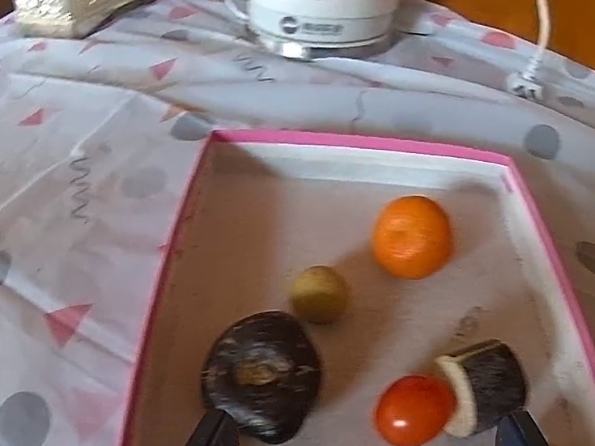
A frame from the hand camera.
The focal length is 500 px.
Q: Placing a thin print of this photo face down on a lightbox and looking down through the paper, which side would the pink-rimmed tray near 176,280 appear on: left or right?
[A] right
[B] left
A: A
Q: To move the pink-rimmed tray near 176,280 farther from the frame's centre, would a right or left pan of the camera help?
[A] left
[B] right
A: B
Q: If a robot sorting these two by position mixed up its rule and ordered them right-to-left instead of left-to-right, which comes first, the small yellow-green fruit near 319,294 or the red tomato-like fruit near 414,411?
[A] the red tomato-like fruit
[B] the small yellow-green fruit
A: A
